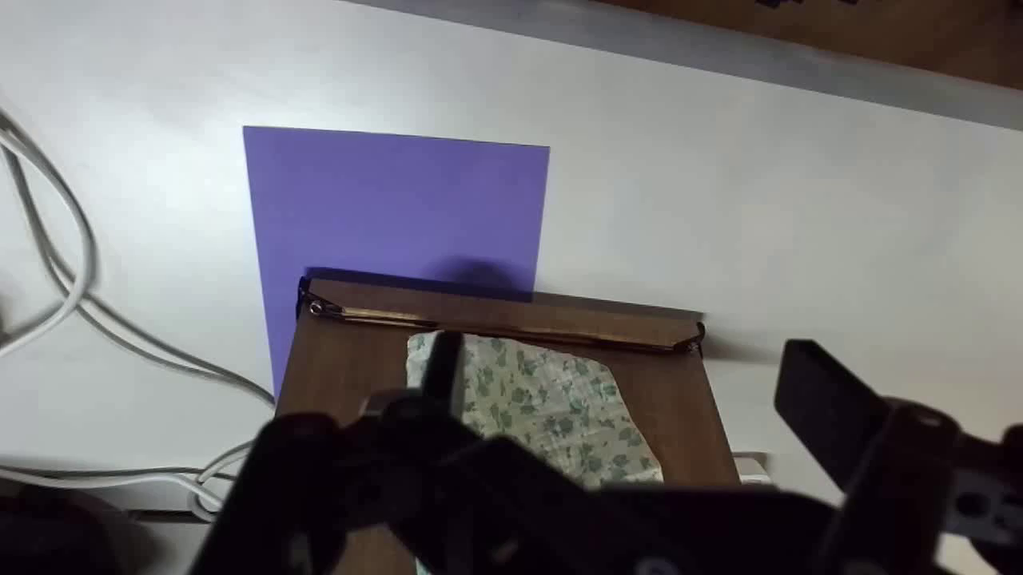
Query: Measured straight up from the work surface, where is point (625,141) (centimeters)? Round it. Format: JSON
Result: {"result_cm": 0}
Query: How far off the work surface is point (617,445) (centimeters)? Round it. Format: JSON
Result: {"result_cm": 16}
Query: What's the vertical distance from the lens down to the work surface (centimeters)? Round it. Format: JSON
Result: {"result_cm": 52}
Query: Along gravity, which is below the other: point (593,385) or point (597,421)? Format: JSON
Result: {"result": "point (593,385)"}
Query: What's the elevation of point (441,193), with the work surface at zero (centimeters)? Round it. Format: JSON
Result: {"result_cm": 0}
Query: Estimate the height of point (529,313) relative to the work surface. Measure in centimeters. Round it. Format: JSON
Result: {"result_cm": 3}
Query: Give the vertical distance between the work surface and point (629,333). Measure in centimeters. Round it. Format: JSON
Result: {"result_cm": 4}
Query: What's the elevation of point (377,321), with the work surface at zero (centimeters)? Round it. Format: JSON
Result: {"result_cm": 5}
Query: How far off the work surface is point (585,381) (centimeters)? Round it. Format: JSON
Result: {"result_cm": 10}
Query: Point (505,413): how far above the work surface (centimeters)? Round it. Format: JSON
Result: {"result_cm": 14}
